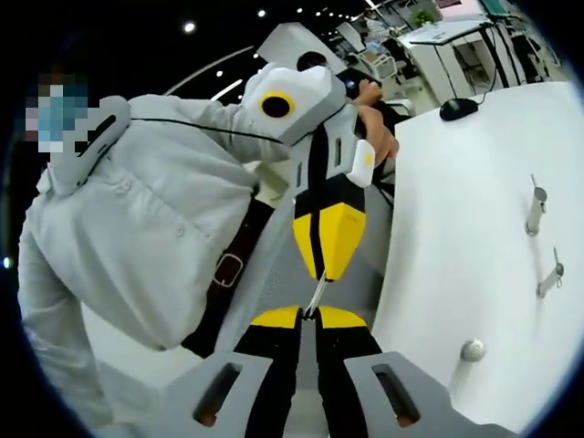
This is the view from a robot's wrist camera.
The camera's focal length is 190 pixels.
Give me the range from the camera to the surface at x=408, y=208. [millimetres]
The surface at x=408, y=208 sits about 283 mm away.
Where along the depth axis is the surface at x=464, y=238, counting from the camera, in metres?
The surface at x=464, y=238 sits about 0.182 m away.
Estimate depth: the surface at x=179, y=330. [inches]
Close to 6.8 in.
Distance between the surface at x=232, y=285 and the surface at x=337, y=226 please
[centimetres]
Straight line: 17.3 cm.
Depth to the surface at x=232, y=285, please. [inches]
Roughly 8.8 in.
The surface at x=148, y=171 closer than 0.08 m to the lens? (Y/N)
N
